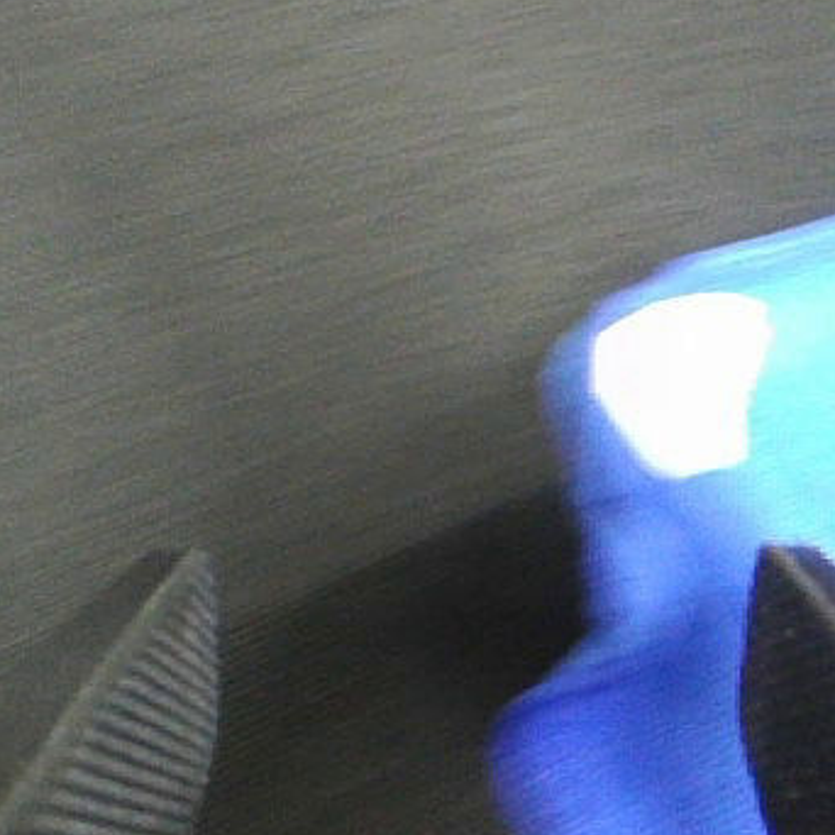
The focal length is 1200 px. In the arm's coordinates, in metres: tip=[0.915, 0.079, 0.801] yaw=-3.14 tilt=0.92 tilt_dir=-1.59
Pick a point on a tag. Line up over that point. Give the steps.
Tag: pixel (679, 384)
Going straight down, the gripper lands at: (451, 775)
Gap right in the image ≈ 0.039 m
Gap up in the image ≈ 0.066 m
Image right, in the arm's axes = (cos(yaw), sin(yaw)) = (cos(-3.14), sin(-3.14)) = (-1.000, -0.002)
Image up, in the arm's axes = (-sin(yaw), cos(yaw)) = (0.002, -1.000)
Move = gap right · image right + gap up · image up = 0.039 · (-1.000, -0.002) + 0.066 · (0.002, -1.000) = (-0.039, -0.066) m
Goal = tip + move = (0.915, 0.079) + (-0.039, -0.066) = (0.876, 0.013) m
Length of the move = √((-0.039)² + (-0.066)²) = 0.077 m
Lined up before moving (within 0.02 m)? 0.077 ≥ 0.02, so no
